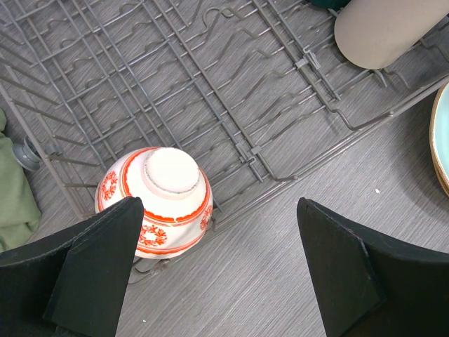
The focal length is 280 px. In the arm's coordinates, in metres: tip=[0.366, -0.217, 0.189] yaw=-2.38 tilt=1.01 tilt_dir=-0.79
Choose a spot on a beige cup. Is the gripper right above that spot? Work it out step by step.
Beige cup: at (376, 31)
Spot straight below the gripper: (225, 204)
Gap right in the picture ≈ 0.154 m
Gap up in the picture ≈ 0.172 m
Picture right, in the arm's axes = (cos(yaw), sin(yaw)) = (cos(-2.38), sin(-2.38)) = (-0.724, -0.690)
Picture up, in the arm's axes = (-sin(yaw), cos(yaw)) = (0.690, -0.724)
Move = gap right · picture right + gap up · picture up = 0.154 · (-0.724, -0.690) + 0.172 · (0.690, -0.724) = (0.007, -0.231) m
Target = tip + move = (0.366, -0.217) + (0.007, -0.231) = (0.373, -0.448) m
Length of the move = √(0.007² + (-0.231)²) = 0.231 m
Lined up (within 0.02 m)? 0.231 ≥ 0.02, so no
